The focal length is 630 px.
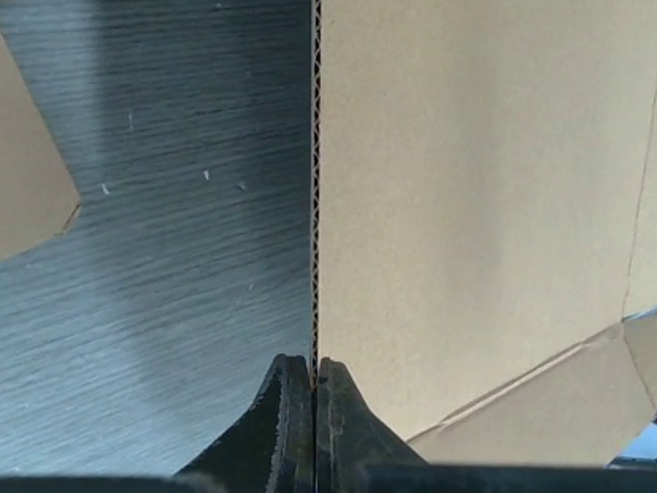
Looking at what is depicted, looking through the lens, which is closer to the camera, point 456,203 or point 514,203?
point 456,203

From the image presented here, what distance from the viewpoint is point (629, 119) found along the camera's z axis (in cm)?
28.7

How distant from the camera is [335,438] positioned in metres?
0.090

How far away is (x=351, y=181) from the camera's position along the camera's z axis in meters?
0.180

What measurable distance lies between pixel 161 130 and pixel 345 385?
0.386 feet

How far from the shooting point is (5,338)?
7.52 inches

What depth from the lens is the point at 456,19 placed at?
7.92 inches

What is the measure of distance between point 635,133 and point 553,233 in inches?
2.95

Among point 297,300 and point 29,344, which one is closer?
point 29,344

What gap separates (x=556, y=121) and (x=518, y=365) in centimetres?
10.1

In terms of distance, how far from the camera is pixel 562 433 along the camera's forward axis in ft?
0.928

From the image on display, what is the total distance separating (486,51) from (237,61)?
0.083 meters

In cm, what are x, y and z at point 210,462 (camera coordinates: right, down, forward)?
(-1.6, 2.9, 8.1)

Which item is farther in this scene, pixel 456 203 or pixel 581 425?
pixel 581 425

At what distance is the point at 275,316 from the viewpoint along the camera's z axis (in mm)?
254

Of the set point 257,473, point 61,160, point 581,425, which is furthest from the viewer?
point 581,425

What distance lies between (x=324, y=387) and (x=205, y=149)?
11.9 cm

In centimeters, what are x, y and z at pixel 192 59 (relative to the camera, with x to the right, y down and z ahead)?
(-4.2, -5.8, 19.8)

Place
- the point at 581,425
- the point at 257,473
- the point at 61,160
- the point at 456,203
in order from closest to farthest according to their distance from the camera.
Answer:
the point at 257,473, the point at 61,160, the point at 456,203, the point at 581,425

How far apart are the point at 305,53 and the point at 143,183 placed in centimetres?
7.2

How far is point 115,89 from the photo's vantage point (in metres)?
0.187

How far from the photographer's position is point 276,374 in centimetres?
12.5

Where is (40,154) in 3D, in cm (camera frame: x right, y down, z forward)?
(-7.0, -2.2, 15.3)
